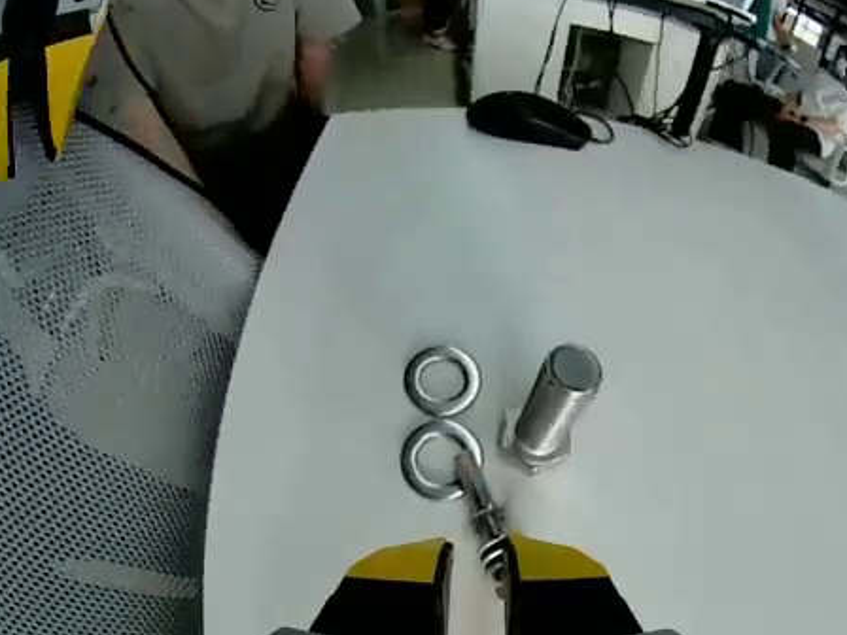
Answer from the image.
> When rendering a z-buffer whose values increase with distance from the camera, which has the smaller value, the black mouse or the washer located at <437, 354>?
Options: the black mouse | the washer
the washer
> Is `depth(the black mouse) - depth(the washer located at <437, 354>)` positive or negative?
Options: positive | negative
positive
